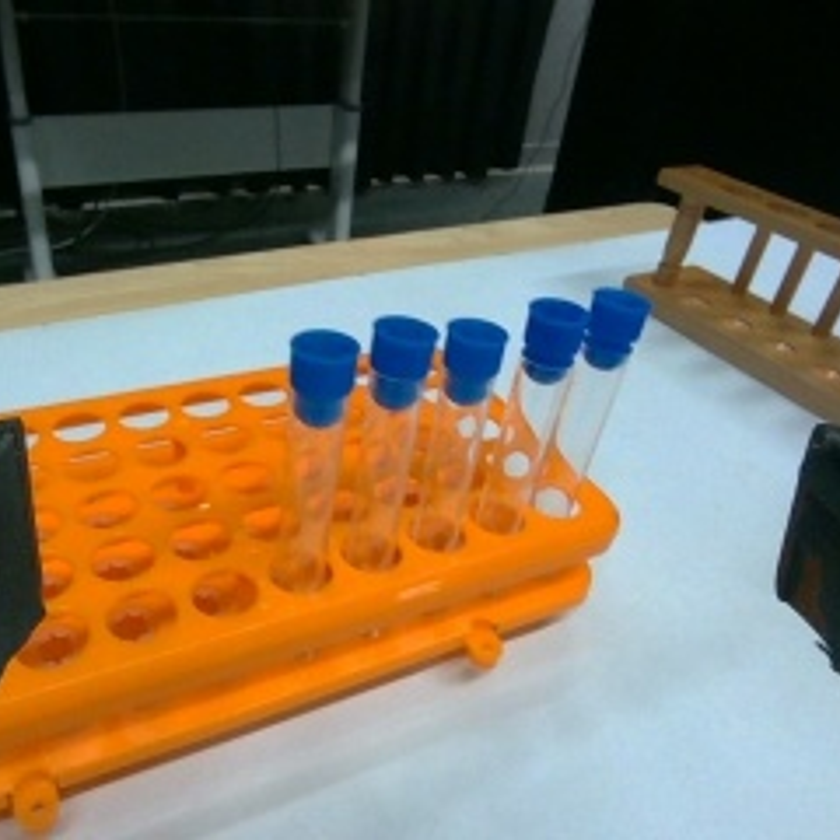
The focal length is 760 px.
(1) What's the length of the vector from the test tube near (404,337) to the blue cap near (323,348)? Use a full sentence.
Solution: A straight line from the test tube near (404,337) to the blue cap near (323,348) would be 2.0cm long.
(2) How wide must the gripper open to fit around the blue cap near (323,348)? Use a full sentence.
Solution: The true width of the blue cap near (323,348) is 1.4cm.
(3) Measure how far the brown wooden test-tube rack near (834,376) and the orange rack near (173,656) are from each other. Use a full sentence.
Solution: The 3D distance between the brown wooden test-tube rack near (834,376) and the orange rack near (173,656) comes to 39.4cm.
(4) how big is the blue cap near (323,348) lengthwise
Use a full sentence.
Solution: The physical length of the blue cap near (323,348) comes to roughly 2.3cm.
